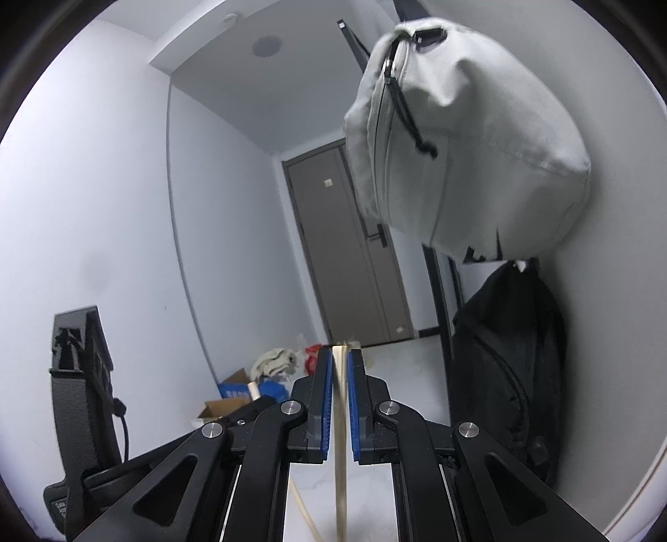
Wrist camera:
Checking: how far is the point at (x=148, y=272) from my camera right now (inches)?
Its depth is about 36.9 inches.

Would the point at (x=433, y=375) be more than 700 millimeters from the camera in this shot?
Yes.

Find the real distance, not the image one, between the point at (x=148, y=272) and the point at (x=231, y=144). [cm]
Roughly 135.9 centimeters in a straight line.

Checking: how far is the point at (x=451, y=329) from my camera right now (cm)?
Maybe 78.7 centimeters.

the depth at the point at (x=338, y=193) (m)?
2.310 meters.

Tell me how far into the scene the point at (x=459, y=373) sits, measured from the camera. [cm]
Depth: 34.0 centimeters.

